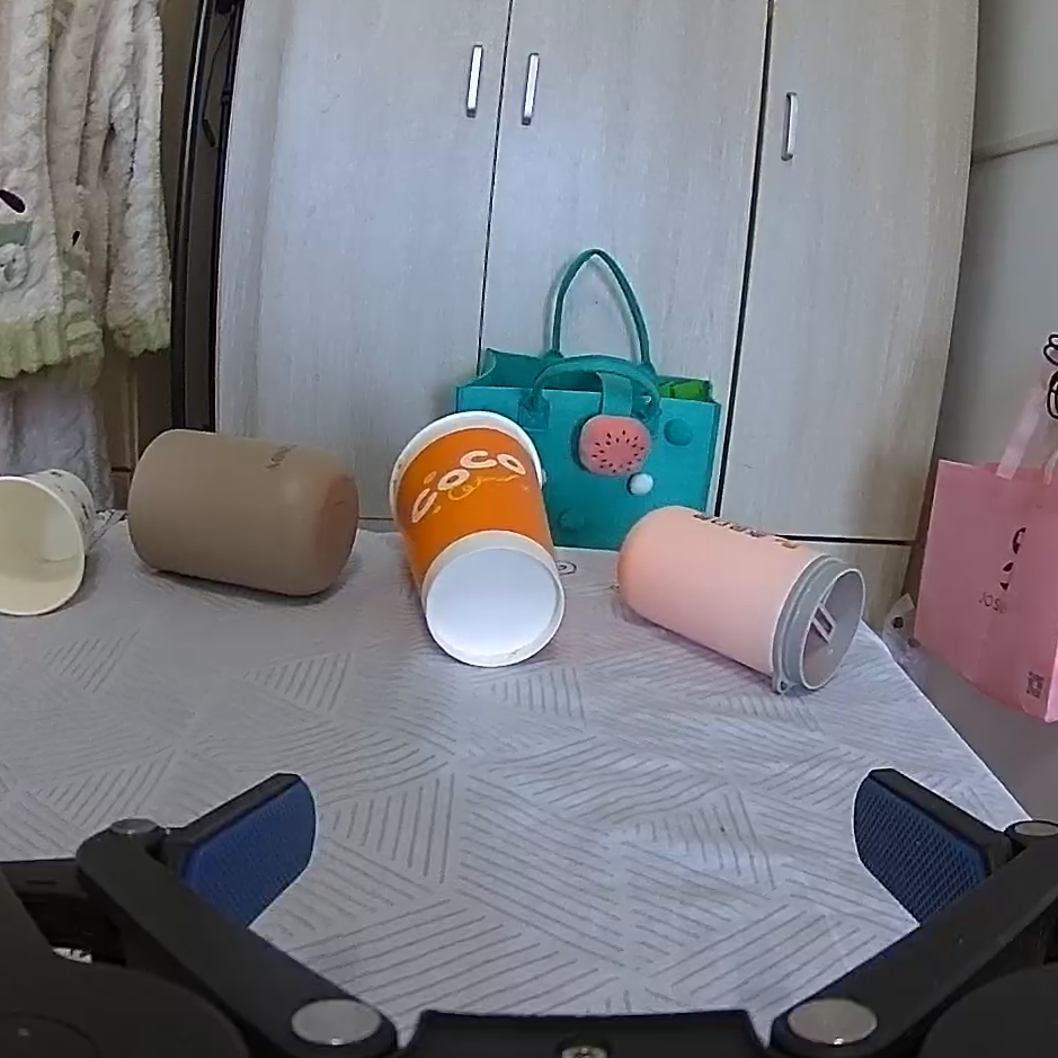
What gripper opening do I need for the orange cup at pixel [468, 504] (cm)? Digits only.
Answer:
6.5
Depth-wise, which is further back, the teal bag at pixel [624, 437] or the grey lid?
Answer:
teal bag
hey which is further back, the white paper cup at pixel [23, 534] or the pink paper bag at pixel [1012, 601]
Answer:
pink paper bag
